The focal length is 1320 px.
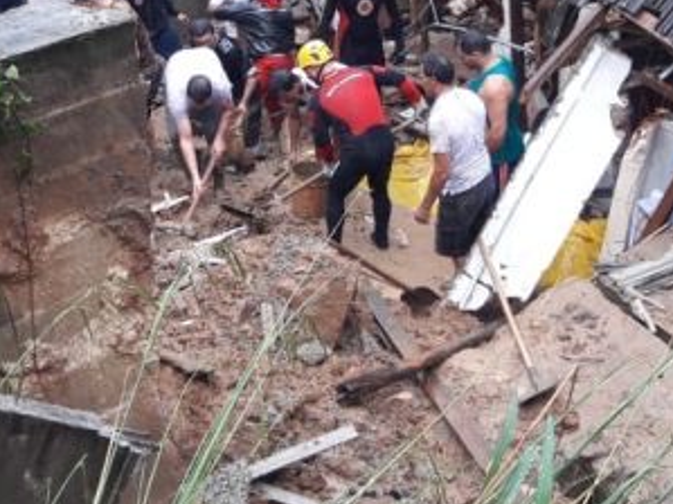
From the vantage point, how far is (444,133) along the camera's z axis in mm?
7110

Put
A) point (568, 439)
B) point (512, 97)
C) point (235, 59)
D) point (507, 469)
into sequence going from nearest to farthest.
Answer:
1. point (507, 469)
2. point (568, 439)
3. point (512, 97)
4. point (235, 59)

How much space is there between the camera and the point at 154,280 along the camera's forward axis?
589 centimetres

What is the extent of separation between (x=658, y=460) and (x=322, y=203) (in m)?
6.59

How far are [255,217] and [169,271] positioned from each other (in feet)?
4.97

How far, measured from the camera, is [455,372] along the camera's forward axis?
6.26 metres

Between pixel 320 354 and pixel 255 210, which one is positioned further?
pixel 255 210

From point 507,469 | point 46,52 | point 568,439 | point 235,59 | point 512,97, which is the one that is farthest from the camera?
point 235,59

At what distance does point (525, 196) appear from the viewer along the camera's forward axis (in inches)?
297

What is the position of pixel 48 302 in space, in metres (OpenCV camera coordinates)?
(-1.12, 0.20, 5.09)

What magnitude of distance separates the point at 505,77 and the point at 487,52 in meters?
0.18

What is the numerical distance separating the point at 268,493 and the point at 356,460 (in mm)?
500

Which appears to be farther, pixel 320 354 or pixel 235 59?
pixel 235 59

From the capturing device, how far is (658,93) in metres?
7.61

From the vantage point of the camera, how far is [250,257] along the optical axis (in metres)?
6.72

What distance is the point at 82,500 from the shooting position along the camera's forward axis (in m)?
3.77

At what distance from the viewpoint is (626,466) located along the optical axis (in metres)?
5.04

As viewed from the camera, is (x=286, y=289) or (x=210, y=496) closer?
(x=210, y=496)

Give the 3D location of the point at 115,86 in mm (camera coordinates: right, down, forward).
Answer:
(-832, -623, 4919)

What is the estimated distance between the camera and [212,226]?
26.0ft

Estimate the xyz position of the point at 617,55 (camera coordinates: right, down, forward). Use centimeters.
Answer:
(165, -116, 779)

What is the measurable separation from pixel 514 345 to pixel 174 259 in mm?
1788

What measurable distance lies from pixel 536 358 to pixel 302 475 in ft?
4.23
